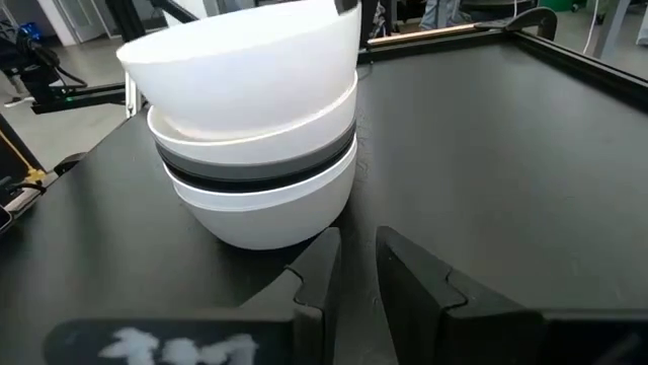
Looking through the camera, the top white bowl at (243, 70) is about 16 centimetres away.
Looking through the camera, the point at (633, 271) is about 21 centimetres away.
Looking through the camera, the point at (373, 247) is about 26 centimetres away.
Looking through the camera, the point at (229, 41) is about 27 centimetres away.
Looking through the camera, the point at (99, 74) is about 312 centimetres away.
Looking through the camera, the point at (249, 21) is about 28 centimetres away.
